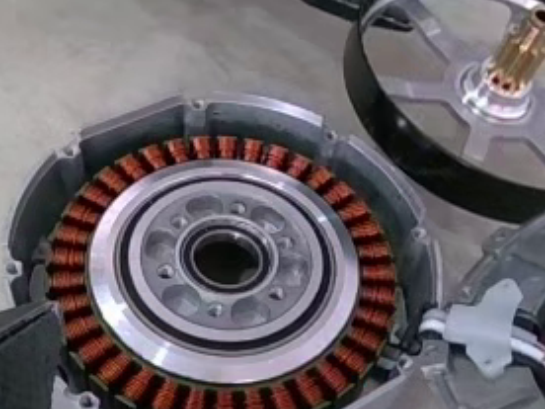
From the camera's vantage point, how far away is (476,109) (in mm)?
209

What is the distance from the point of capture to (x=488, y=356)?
0.147m

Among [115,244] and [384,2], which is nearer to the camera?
[115,244]

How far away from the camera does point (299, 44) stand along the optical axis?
0.828 ft

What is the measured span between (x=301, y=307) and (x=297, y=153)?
4.6 cm

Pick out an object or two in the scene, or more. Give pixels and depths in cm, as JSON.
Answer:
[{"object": "housing", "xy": [224, 281], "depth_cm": 17.1}]

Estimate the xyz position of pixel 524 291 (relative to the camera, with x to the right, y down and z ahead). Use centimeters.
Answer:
(5.1, 1.8, 15.7)

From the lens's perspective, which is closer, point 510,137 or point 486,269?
point 486,269

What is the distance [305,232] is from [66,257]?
0.053 meters

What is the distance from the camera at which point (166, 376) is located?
154 millimetres

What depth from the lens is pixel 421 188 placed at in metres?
0.215

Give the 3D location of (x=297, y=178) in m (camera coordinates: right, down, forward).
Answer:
(0.006, -0.006, 0.188)

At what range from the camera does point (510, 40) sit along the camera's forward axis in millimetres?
204

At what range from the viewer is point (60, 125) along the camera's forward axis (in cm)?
22.6

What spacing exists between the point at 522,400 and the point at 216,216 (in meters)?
0.077

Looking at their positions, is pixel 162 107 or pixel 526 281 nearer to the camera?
pixel 526 281

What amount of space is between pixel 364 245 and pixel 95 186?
0.065 metres

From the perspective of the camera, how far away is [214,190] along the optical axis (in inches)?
7.18
